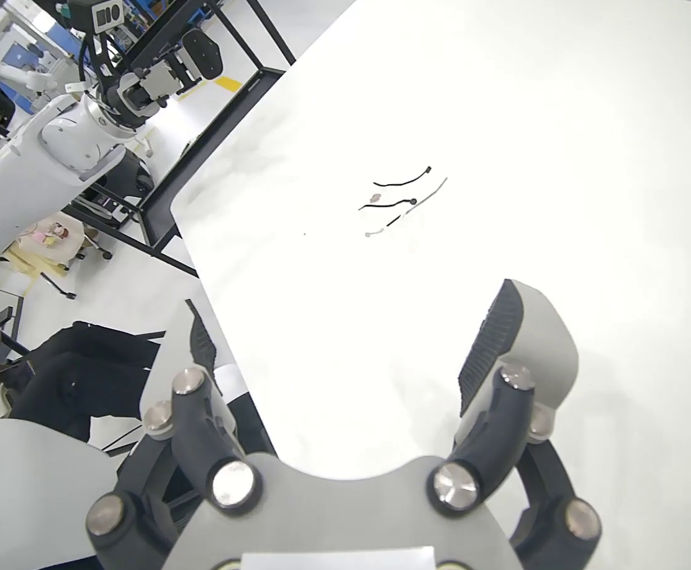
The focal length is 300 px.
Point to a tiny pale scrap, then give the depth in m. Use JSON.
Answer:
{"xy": [375, 198], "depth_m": 0.330}

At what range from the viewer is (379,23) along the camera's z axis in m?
0.478

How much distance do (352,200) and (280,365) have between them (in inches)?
7.82

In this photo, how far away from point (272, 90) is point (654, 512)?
2.410 feet

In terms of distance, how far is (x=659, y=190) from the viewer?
0.194m

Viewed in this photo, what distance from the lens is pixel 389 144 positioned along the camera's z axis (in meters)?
0.351

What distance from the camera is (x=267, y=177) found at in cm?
45.2

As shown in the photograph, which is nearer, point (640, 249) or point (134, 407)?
point (640, 249)

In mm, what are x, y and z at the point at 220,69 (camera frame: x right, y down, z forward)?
(-181, -308, 401)

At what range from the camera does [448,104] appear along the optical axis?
32.8 cm

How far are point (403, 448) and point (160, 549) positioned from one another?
0.196 metres

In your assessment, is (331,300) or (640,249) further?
(331,300)

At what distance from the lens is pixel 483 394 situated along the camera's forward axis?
0.077m

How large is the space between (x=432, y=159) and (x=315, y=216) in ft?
0.506

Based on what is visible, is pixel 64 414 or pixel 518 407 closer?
pixel 518 407

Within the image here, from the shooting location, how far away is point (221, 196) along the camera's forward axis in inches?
19.46

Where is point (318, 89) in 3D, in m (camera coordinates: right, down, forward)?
(-0.049, -0.331, 0.482)

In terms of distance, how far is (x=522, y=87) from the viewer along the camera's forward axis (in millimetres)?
285

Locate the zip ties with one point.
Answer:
[399,184]
